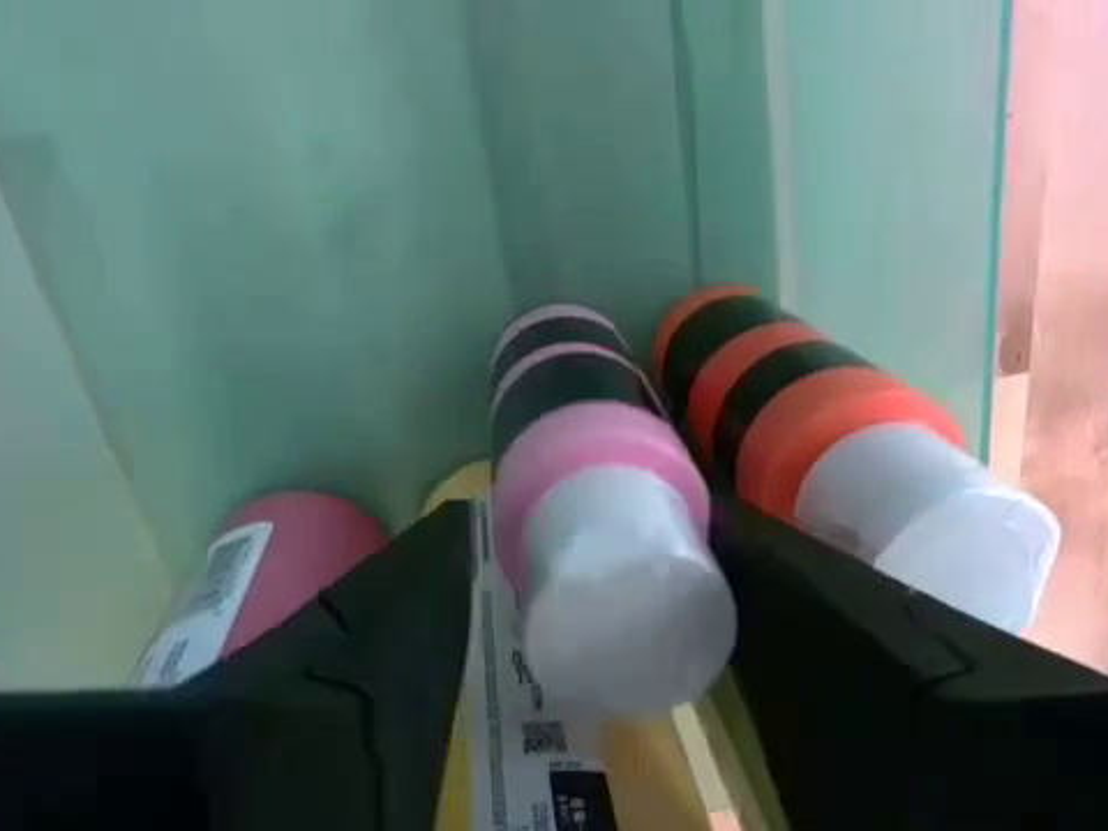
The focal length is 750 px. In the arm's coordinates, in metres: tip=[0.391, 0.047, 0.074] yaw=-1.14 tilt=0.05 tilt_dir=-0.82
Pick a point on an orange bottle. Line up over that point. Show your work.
Orange bottle: at (841, 451)
Where the gripper would land: (609, 537)
Offset right in the picture ~ 0.033 m
Offset up in the picture ~ 0.012 m
Picture right, in the arm's axes = (cos(yaw), sin(yaw)) = (cos(-1.14), sin(-1.14)) = (0.418, -0.909)
Picture up, in the arm's axes = (-sin(yaw), cos(yaw)) = (0.909, 0.418)
Move = offset right * picture right + offset up * picture up = 0.033 * (0.418, -0.909) + 0.012 * (0.909, 0.418) = (0.025, -0.025) m
New position = tip + move = (0.391, 0.047) + (0.025, -0.025) = (0.416, 0.022) m
Distance to move = sqrt(0.025**2 + (-0.025)**2) = 0.035 m
Lined up already (within 0.02 m)? 0.035 >= 0.02, so no
